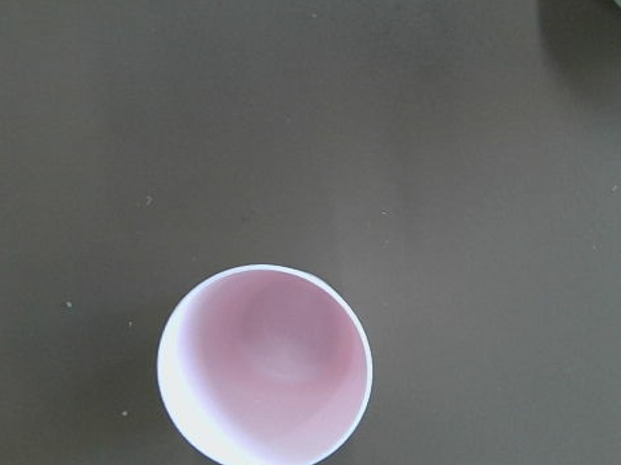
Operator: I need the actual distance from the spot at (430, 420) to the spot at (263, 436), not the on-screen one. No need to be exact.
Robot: 9 cm
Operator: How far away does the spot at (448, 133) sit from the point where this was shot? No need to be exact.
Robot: 29 cm
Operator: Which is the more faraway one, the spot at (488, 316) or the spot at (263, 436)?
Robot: the spot at (488, 316)
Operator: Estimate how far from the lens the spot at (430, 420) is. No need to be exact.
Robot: 30 cm
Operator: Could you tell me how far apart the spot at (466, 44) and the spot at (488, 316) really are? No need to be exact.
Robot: 13 cm
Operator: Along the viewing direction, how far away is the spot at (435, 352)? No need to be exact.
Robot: 29 cm
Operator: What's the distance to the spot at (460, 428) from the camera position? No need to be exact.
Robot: 29 cm
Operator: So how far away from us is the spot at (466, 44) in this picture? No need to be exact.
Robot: 29 cm
